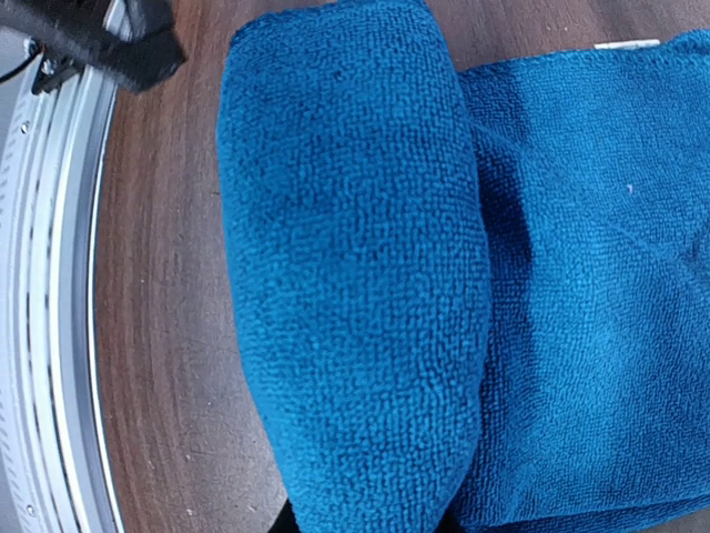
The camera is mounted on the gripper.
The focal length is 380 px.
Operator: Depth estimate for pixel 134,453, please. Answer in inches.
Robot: 5.3 inches
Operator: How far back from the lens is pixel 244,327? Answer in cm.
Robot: 6.2 centimeters
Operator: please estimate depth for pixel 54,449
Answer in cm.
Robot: 15.5 centimeters
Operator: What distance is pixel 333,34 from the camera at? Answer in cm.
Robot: 6.2 centimeters
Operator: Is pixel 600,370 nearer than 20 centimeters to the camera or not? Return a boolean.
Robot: true
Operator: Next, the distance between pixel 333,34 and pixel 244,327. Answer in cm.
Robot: 5.6 centimeters
